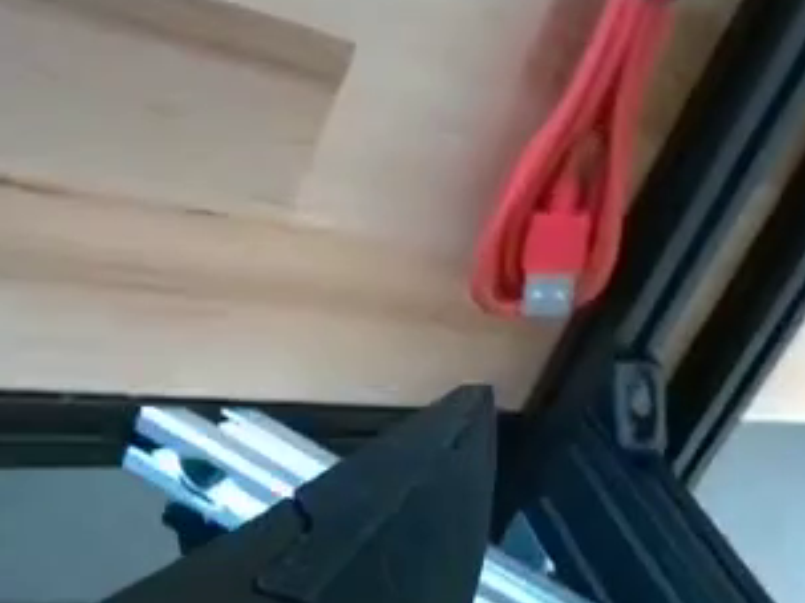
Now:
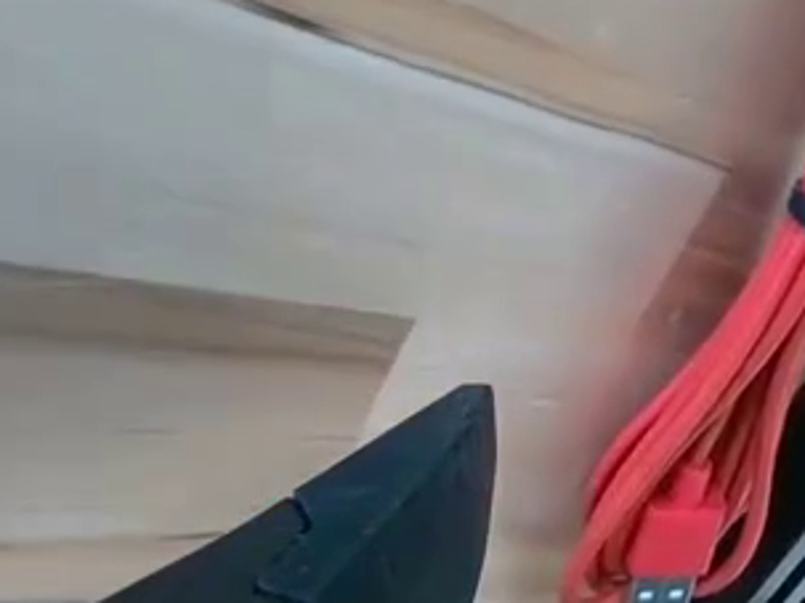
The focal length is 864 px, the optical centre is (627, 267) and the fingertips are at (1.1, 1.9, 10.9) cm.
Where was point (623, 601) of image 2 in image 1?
[520, 304]
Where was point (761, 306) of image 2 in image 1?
[599, 45]
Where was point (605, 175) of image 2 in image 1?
out of view
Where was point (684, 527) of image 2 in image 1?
[560, 232]
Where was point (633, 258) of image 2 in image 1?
[511, 18]
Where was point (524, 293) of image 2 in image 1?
[432, 36]
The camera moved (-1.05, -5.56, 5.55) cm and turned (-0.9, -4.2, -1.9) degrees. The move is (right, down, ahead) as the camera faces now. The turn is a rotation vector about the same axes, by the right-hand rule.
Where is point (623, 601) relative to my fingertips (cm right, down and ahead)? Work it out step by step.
Same point in image 1: (520, 304)
Lens distortion: small
With the camera's turn undone = (520, 304) rotated by (0.9, 4.2, 1.9) degrees = (583, 288)
Parallax in y = 288 - 601 = -313 px
Pixels from centre = 288 - 267 = 21 px
Depth = (focal length · move down - pixels from centre · move ahead) / parallax = (864 · (-5.56) - 21 · 5.55) / (-313) = (-4803.84 - 116.55) / (-313) = -4920.39 / (-313) = 15.7 cm
Right of the camera = (x - centre x) · depth / focal length = (623 - 627) · 15.7 / 864 = -0.1 cm
Down from the camera = (y - centre y) · depth / focal length = (601 - 267) · 15.7 / 864 = 6.1 cm
From the fingertips = (right, down, depth) - fingertips = (-0.1, 6.1, 15.7) - (1.1, 1.9, 10.9) = (-1.2, 4.2, 4.8) cm
Would the fingertips close on that exact spot? no
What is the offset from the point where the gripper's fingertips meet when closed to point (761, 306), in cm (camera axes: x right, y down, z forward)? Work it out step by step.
Same point in image 1: (599, 45)
Lens distortion: small
With the camera's turn undone = (599, 45) rotated by (0.9, 4.2, 1.9) degrees = (670, 31)
Parallax in y = 31 - 306 = -275 px
Pixels from centre = 31 - 267 = -236 px
Depth = (focal length · move down - pixels from centre · move ahead) / parallax = (864 · (-5.56) - (-236) · 5.55) / (-275) = (-4803.84 - (-1309.8)) / (-275) = -3494.04 / (-275) = 12.7 cm
Right of the camera = (x - centre x) · depth / focal length = (761 - 627) · 12.7 / 864 = 2.0 cm
Down from the camera = (y - centre y) · depth / focal length = (306 - 267) · 12.7 / 864 = 0.6 cm
From the fingertips = (right, down, depth) - fingertips = (2.0, 0.6, 12.7) - (1.1, 1.9, 10.9) = (0.9, -1.3, 1.8) cm
Would the fingertips close on that exact spot? no
